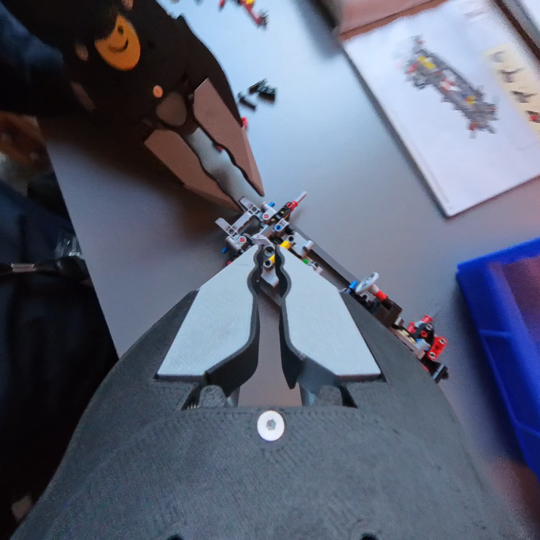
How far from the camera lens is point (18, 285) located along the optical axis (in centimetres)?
20.6

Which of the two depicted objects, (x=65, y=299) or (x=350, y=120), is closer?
(x=65, y=299)

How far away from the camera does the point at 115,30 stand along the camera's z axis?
0.454 ft

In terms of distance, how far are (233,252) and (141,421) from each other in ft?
0.618

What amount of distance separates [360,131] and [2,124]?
1.228 m

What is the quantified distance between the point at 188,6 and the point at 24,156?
3.597 feet

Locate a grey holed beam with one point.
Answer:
(268, 265)

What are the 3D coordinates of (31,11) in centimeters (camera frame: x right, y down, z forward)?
(-8.3, -9.0, 7.9)

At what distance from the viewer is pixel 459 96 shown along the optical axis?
0.874 feet

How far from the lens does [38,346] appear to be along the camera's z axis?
0.208m

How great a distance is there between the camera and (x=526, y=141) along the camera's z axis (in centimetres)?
25.8

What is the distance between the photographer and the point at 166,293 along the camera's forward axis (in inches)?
8.95

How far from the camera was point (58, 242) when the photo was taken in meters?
0.258

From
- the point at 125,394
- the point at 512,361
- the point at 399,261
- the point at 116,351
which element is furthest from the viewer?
the point at 399,261

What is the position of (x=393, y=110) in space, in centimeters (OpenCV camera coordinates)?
(14.3, -18.5, 26.2)

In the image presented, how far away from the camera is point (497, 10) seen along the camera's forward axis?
0.967 feet

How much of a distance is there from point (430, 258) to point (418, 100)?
0.188 metres

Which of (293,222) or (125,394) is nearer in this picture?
(125,394)
